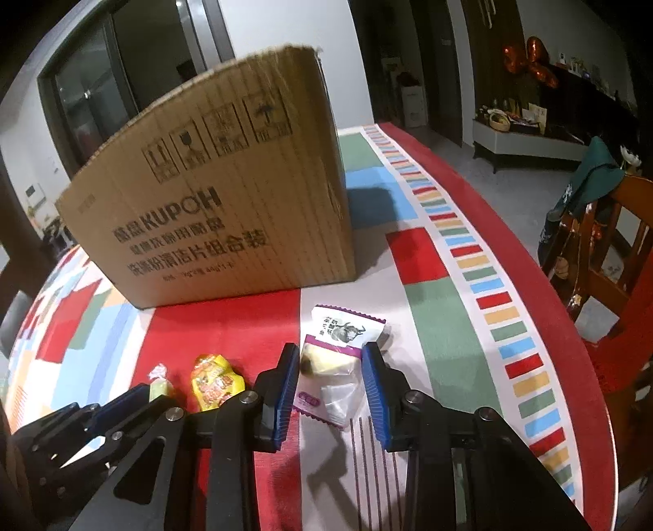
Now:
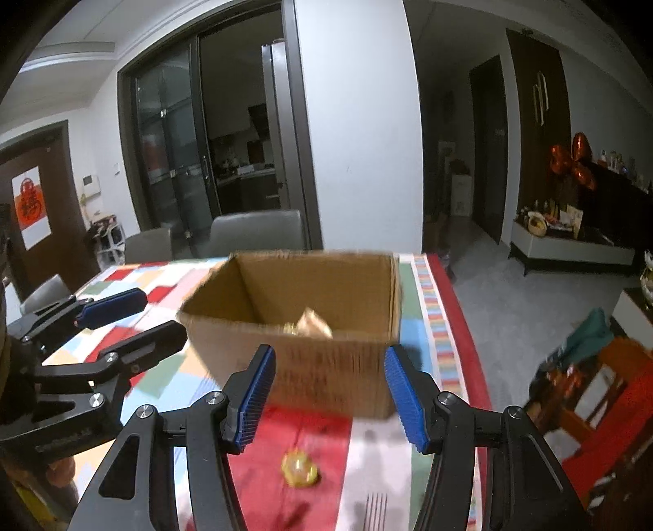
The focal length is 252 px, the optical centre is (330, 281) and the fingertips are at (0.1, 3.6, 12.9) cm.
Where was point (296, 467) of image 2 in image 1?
[208, 383]
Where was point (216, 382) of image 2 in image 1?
[133, 303]
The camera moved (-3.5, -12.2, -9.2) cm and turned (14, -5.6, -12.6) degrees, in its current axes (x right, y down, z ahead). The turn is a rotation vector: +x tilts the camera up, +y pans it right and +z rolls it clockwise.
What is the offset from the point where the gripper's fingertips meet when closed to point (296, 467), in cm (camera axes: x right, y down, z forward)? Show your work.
Same point in image 1: (208, 383)
Lens distortion: significant, but it mostly cancels in the depth
Without the rotation = (208, 383) rotated by (-14, 5.6, 12.6) degrees = (197, 426)
Shift in x = 197 − 296 = -99 px
Pixels from centre = 197 − 330 = -133 px
Depth = (focal length × move right − pixels from centre × move ahead) ÷ shift = (252 × (-3.5) − (-133) × (-9.2)) ÷ (-99) = (-882 − 1223.6) ÷ (-99) = -2105.6 ÷ (-99) = 21.3 cm
Right of the camera ≈ -3.6 cm
Down from the camera ≈ 19.8 cm
Offset = (right, down, depth) − fingertips = (-3.6, 19.8, 21.3) − (0.1, 3.6, 12.9) = (-3.7, 16.2, 8.4) cm
Between the fingers? no
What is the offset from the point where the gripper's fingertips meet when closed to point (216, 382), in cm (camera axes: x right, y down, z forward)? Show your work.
Same point in image 1: (133, 303)
Lens distortion: too large to triangulate
Estimated depth ≈ 30.0 cm
Right of the camera ≈ -15.5 cm
Down from the camera ≈ 13.7 cm
Offset = (right, down, depth) − fingertips = (-15.5, 13.7, 30.0) − (0.1, 3.6, 12.9) = (-15.6, 10.1, 17.1) cm
Between the fingers? no
